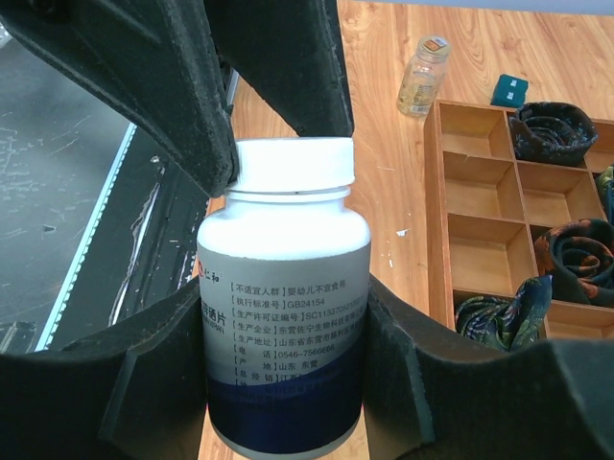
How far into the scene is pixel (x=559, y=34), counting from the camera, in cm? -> 63.1 cm
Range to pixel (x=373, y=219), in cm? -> 43.2 cm
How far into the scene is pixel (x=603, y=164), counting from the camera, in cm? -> 47.9 cm
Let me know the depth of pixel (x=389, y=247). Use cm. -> 41.4 cm
